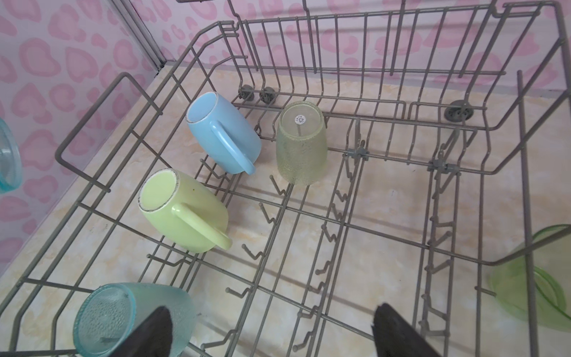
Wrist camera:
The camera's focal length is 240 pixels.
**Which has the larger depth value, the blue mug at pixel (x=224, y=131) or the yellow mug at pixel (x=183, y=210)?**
the blue mug

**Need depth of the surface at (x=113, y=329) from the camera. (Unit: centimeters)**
roughly 21.7 cm

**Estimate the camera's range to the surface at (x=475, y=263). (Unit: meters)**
roughly 0.313 m

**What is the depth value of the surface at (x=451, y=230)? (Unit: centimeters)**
roughly 33.5 cm

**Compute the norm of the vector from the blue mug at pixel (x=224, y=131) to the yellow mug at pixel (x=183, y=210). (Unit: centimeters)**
roughly 11.4 cm

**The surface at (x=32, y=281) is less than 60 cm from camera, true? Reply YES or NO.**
YES

